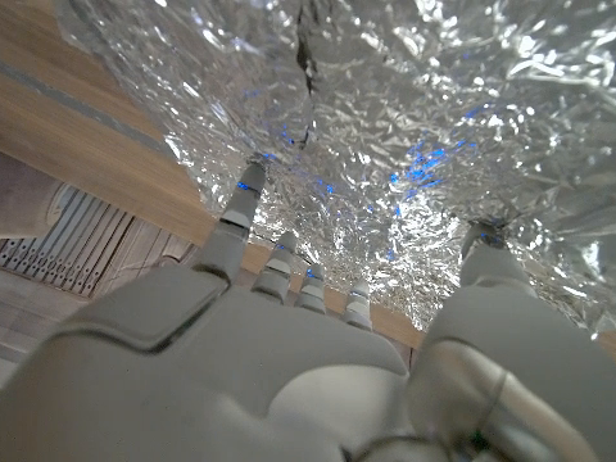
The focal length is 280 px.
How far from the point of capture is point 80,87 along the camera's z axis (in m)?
0.189

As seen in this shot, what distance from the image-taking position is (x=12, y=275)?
1.375ft

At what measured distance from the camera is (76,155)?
31.2cm

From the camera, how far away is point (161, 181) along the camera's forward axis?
27.3 cm

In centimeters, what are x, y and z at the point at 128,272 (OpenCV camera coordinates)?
(-26.1, 5.8, 44.1)

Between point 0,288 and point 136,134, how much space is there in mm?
377

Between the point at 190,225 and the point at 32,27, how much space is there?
22.1cm

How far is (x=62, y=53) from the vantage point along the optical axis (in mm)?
166

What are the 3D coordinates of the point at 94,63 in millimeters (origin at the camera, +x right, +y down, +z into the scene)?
(-109, -80, 160)

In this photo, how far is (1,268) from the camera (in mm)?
419

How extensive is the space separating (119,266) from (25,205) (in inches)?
5.78

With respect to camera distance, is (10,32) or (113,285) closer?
(10,32)

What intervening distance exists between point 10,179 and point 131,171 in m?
0.300

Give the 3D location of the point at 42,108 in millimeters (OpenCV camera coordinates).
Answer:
(-204, -87, 243)

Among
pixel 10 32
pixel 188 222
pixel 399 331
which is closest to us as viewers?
pixel 10 32

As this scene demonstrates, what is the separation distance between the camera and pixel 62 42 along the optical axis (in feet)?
0.517

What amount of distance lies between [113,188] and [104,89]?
0.706 ft

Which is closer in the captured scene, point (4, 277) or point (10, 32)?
point (10, 32)

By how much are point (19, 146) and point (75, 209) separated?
4.02 inches

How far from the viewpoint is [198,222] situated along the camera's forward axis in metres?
0.337

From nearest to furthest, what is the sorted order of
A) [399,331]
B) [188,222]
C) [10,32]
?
1. [10,32]
2. [188,222]
3. [399,331]

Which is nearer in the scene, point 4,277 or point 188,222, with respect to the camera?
point 188,222

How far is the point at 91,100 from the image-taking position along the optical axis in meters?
0.197
